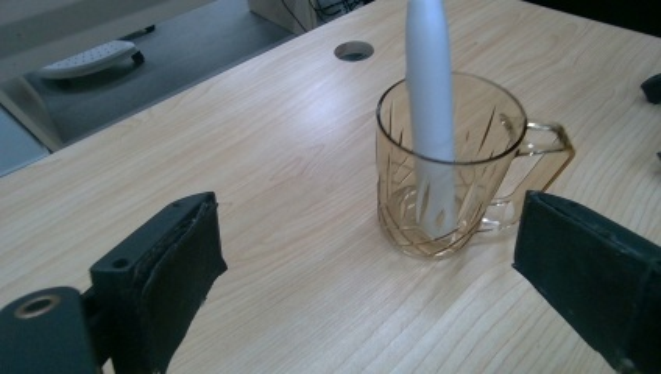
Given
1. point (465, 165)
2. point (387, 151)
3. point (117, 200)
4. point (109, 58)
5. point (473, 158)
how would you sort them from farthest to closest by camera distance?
point (109, 58) > point (117, 200) > point (473, 158) > point (387, 151) > point (465, 165)

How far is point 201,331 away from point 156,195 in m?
0.134

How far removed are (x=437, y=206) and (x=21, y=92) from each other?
160.0 cm

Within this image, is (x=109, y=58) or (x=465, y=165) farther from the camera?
(x=109, y=58)

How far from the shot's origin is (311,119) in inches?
13.50

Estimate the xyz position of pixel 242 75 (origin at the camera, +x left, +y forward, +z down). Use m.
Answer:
(0.106, 0.406, -0.134)

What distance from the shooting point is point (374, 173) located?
29.0 cm

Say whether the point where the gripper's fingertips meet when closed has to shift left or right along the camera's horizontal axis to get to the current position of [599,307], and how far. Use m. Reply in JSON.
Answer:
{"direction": "right", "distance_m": 0.046}

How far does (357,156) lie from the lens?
0.304 m

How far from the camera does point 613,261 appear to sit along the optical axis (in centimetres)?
6.5

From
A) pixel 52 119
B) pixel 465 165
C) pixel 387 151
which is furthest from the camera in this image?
pixel 52 119

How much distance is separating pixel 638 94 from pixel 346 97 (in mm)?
283

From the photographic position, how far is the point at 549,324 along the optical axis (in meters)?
0.201

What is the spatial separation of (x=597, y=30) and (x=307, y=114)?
14.49 inches

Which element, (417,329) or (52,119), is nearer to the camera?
(417,329)

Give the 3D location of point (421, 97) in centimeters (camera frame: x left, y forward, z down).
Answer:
(-5.1, 19.0, -5.0)

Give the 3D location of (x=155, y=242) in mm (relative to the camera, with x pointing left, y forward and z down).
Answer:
(35, 66, 11)

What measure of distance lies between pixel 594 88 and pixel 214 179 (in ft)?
1.252

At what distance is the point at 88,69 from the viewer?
1500 mm

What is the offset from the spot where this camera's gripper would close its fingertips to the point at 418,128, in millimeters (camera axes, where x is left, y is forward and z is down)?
(-42, 87, -42)

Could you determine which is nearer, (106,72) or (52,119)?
(52,119)

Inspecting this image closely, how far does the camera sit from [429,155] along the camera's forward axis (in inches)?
8.03

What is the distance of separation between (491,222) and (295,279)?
0.472 feet

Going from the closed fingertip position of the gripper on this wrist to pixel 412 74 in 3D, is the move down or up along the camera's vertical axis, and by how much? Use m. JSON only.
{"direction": "up", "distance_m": 0.070}

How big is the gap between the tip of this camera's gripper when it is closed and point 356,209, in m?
0.155

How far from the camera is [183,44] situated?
5.673ft

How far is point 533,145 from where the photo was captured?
17.8 centimetres
